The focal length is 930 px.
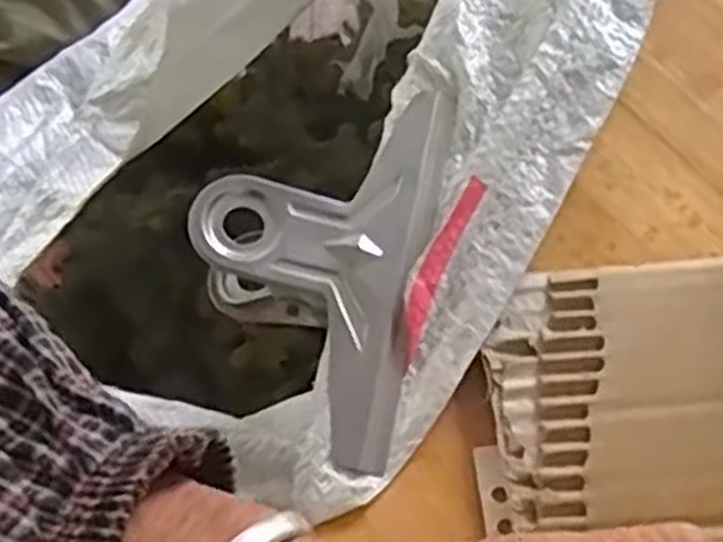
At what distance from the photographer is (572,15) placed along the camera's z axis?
308 millimetres

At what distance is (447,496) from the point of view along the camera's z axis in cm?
24.4

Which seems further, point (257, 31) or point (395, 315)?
point (257, 31)

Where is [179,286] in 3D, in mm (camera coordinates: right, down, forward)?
(-105, 9, 529)

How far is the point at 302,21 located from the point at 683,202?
18.40 inches

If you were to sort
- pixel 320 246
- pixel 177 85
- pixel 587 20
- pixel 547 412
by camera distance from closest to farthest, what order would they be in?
pixel 547 412 < pixel 320 246 < pixel 587 20 < pixel 177 85

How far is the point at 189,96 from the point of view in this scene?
0.511m

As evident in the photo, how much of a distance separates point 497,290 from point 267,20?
0.305 m

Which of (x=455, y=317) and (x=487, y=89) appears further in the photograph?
(x=487, y=89)

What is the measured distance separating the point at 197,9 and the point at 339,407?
30.7cm

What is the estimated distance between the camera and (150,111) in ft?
1.629

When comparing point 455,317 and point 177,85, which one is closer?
point 455,317

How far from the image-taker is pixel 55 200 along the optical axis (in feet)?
1.309

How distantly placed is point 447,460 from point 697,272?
91 millimetres

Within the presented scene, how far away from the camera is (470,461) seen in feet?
0.815

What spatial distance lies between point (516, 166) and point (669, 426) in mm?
89

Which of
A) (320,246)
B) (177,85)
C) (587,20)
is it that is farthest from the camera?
(177,85)

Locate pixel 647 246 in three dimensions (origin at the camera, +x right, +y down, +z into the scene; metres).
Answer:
(0.086, -0.007, 0.281)

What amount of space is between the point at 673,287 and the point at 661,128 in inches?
2.35

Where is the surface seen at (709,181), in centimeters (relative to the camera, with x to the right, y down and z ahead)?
(10.8, -2.8, 29.0)

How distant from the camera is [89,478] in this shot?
20.6 centimetres

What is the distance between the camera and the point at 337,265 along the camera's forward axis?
277 mm

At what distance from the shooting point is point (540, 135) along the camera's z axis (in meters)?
0.289
